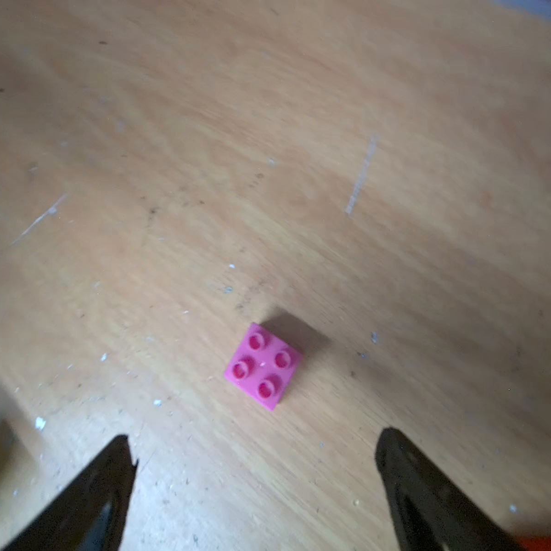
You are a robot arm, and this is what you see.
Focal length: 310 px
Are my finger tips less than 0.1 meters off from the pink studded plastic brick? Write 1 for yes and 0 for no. 1
